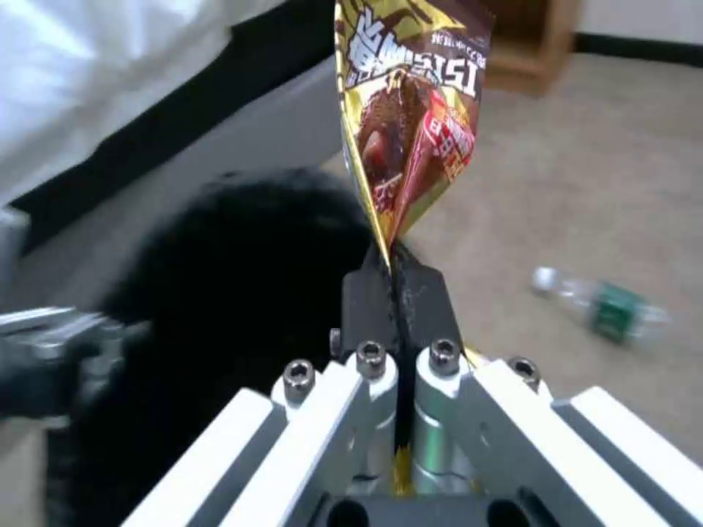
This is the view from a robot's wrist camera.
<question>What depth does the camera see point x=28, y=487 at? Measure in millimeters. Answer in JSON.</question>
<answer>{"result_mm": 545}</answer>
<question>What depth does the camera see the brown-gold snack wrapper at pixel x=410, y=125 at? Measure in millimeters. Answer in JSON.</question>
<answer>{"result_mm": 135}</answer>
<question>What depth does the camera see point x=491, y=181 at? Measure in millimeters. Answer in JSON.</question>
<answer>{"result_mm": 850}</answer>
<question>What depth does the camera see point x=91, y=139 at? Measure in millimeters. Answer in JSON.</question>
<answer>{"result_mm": 552}</answer>
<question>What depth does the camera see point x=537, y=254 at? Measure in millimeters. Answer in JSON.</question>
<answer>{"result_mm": 699}</answer>
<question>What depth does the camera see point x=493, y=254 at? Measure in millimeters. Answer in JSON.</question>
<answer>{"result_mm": 712}</answer>
